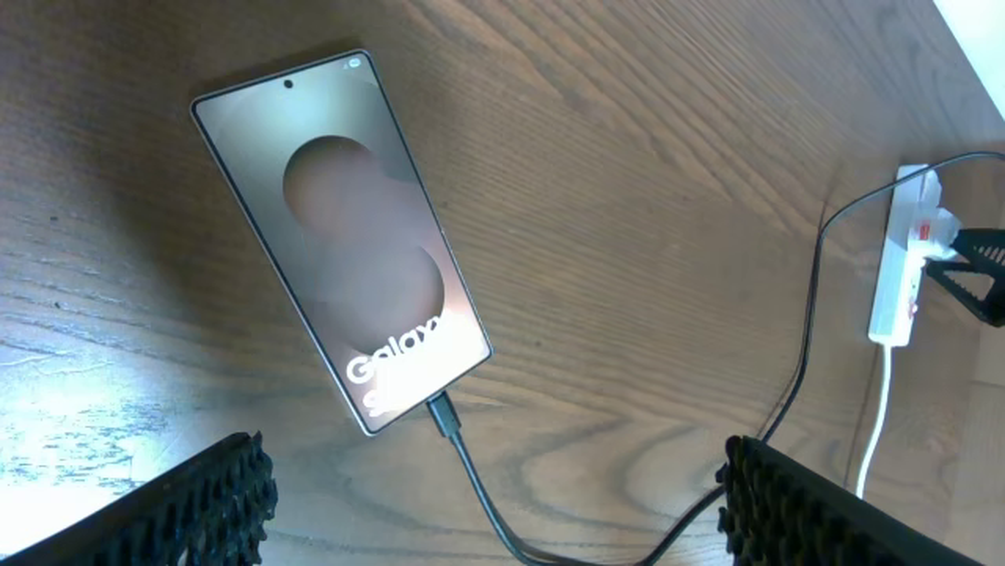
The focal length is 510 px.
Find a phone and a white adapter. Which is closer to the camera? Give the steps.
Phone: at (302, 131), depth ≈ 21.5 cm
White adapter: at (922, 225), depth ≈ 54.7 cm
Compare the depths: 21.5 < 54.7
Closer: phone
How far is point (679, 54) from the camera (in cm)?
35.8
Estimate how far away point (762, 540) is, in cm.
8.4
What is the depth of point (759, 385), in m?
0.456
